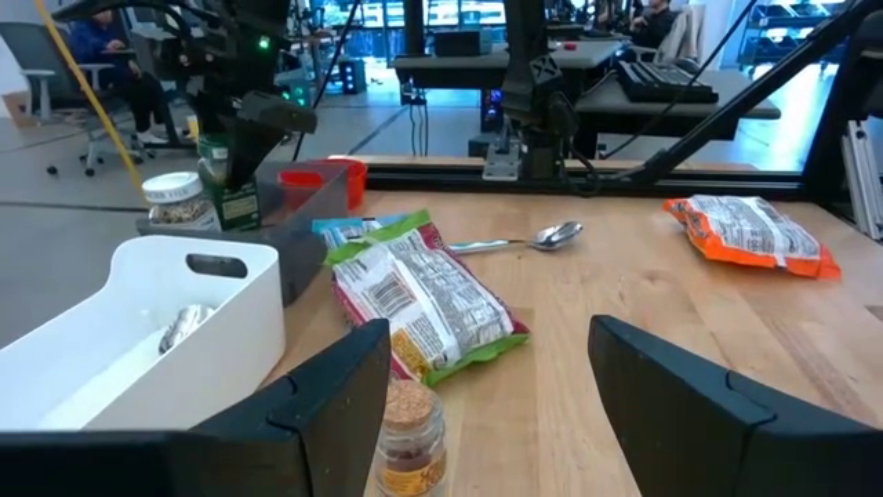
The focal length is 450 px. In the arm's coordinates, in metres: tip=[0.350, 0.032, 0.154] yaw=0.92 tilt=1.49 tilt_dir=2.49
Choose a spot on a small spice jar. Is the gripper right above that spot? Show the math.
Small spice jar: pixel (411, 454)
Going straight down, the gripper lands: below the picture
Gap right in the picture ≈ -0.030 m
Gap up in the picture ≈ 0.068 m
Picture right, in the arm's axes = (cos(yaw), sin(yaw)) = (cos(0.92), sin(0.92)) = (0.606, 0.796)
Picture up, in the arm's axes = (-sin(yaw), cos(yaw)) = (-0.796, 0.606)
Move = gap right · picture right + gap up · picture up = -0.030 · (0.606, 0.796) + 0.068 · (-0.796, 0.606) = (-0.072, 0.017) m
Target = tip + move = (0.350, 0.032) + (-0.072, 0.017) = (0.278, 0.049) m
Distance to move = √((-0.072)² + 0.017²) = 0.074 m
Lined up (within 0.02 m)? 0.074 ≥ 0.02, so no
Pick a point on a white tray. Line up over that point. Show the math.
White tray: pixel (90, 378)
Going straight down, the gripper lands: below the picture
Gap right in the picture ≈ -0.271 m
Gap up in the picture ≈ 0.162 m
Picture right, in the arm's axes = (cos(yaw), sin(yaw)) = (cos(0.92), sin(0.92)) = (0.606, 0.796)
Picture up, in the arm's axes = (-sin(yaw), cos(yaw)) = (-0.796, 0.606)
Move = gap right · picture right + gap up · picture up = -0.271 · (0.606, 0.796) + 0.162 · (-0.796, 0.606) = (-0.293, -0.118) m
Target = tip + move = (0.350, 0.032) + (-0.293, -0.118) = (0.057, -0.086) m
Distance to move = √((-0.293)² + (-0.118)²) = 0.316 m
Lined up before the move (within 0.02 m)? 0.316 ≥ 0.02, so no
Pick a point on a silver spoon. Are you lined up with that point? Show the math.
Silver spoon: pixel (553, 236)
Going straight down, the gripper lands: below the picture
Gap right in the picture ≈ 0.104 m
Gap up in the picture ≈ 0.356 m
Picture right, in the arm's axes = (cos(yaw), sin(yaw)) = (cos(0.92), sin(0.92)) = (0.606, 0.796)
Picture up, in the arm's axes = (-sin(yaw), cos(yaw)) = (-0.796, 0.606)
Move = gap right · picture right + gap up · picture up = 0.104 · (0.606, 0.796) + 0.356 · (-0.796, 0.606) = (-0.220, 0.299) m
Target = tip + move = (0.350, 0.032) + (-0.220, 0.299) = (0.130, 0.331) m
Distance to move = √((-0.220)² + 0.299²) = 0.371 m
Lined up (within 0.02 m)? 0.371 ≥ 0.02, so no
